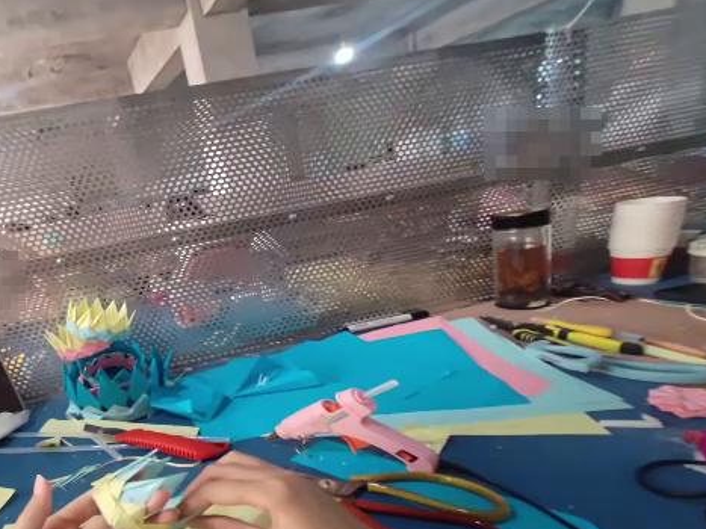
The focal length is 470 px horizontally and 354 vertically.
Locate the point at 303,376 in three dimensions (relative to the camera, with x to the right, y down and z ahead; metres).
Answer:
(-0.053, 0.185, 0.614)

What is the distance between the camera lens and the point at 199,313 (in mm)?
874

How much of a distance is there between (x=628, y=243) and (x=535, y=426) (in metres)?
0.58

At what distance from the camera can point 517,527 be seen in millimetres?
378

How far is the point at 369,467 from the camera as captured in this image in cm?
43.8

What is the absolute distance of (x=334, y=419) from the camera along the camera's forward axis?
0.43 m

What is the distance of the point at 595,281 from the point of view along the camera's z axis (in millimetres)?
1035

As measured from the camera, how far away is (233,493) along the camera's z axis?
0.27 meters

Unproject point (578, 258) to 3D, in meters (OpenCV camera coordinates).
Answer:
(0.367, 0.000, 1.126)

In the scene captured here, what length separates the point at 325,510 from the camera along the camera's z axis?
27.7 cm

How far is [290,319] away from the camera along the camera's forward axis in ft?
2.81

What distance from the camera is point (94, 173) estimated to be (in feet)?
23.44

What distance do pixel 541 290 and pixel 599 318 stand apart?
99 mm

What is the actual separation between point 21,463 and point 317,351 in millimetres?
438

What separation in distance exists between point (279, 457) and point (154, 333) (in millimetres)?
422

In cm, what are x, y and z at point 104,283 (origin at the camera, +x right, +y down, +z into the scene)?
(-58.3, 4.2, 107.6)
